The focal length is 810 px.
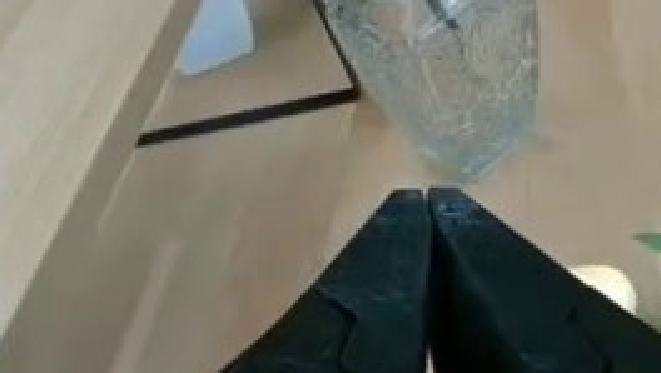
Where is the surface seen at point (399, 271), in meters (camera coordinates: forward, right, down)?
(0.082, 0.007, 0.008)

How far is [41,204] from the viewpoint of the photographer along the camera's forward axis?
0.217 m

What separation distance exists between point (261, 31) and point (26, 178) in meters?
0.344

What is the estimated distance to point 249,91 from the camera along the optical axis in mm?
507

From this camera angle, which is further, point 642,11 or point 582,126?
point 642,11

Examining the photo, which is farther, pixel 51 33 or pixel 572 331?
pixel 51 33

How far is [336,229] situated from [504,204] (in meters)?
0.081

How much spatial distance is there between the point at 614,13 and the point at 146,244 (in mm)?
282

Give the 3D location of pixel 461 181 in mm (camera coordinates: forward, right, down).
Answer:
(385, 62, -3)

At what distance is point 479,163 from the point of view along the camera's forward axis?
14.64 inches

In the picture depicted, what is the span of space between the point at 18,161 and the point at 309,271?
0.170 m

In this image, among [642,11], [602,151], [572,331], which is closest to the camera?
[572,331]

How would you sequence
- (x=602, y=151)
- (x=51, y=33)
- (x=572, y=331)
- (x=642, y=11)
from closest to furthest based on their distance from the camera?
1. (x=572, y=331)
2. (x=51, y=33)
3. (x=602, y=151)
4. (x=642, y=11)

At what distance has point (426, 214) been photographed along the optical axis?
3.90 inches

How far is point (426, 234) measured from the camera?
9.3cm

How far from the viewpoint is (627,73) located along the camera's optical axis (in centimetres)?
39.4

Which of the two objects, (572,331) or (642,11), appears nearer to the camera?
(572,331)

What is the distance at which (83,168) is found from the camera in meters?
0.224

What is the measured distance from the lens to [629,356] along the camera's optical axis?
65mm

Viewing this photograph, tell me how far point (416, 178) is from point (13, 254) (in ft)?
0.744

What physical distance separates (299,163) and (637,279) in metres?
0.191

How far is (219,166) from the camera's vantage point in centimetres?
46.5

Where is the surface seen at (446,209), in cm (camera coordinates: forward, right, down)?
(10.2, 1.5, 0.3)
